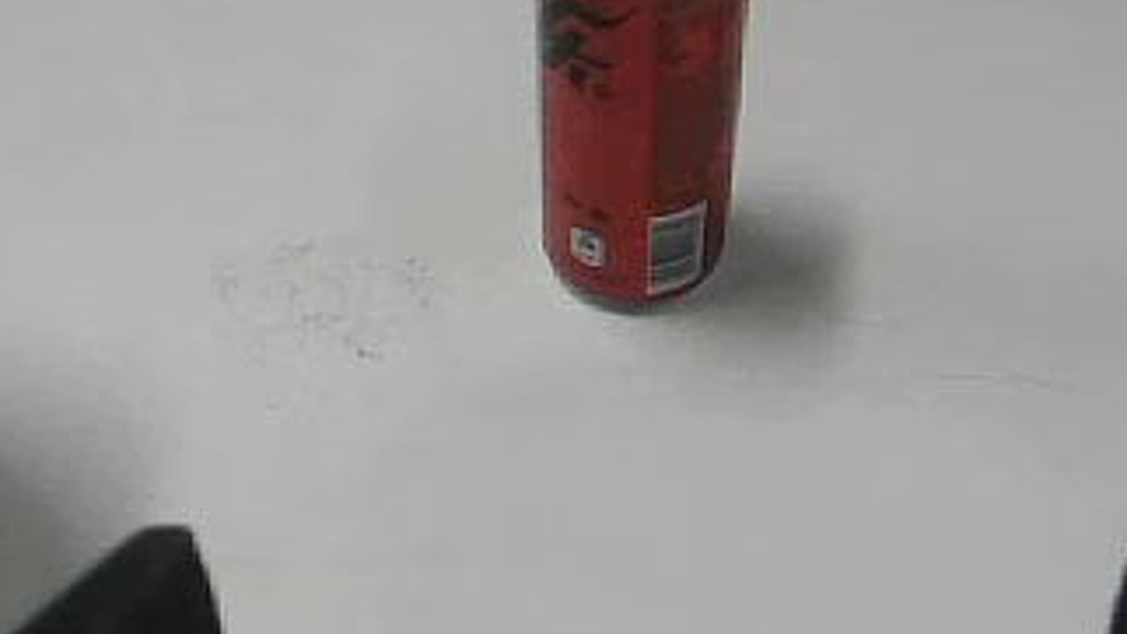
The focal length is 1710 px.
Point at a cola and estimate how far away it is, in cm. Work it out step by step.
Position in the image: (642, 57)
Endpoints: (540, 54), (743, 54)
Span in pixels = 743 − 540 = 203 px
True span ≈ 5.2 cm
Depth = focal length × true span / span in pixels = 1710 × 5.2 / 203 = 43.8 cm
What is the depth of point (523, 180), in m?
0.53
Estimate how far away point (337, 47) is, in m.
0.57
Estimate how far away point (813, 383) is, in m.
0.48
